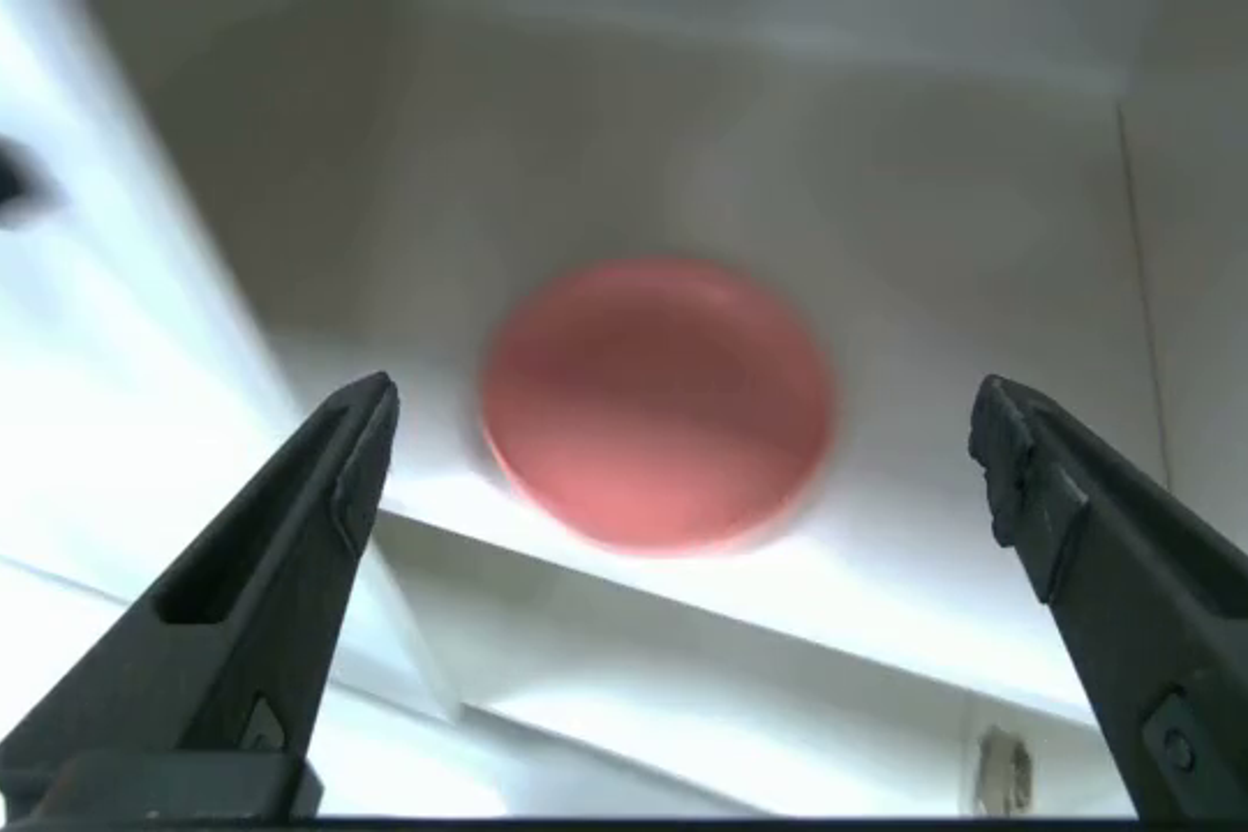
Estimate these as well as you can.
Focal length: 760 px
Question: From this photo, how wide is the red bowl? A rough figure will do.
Answer: 0.16 m

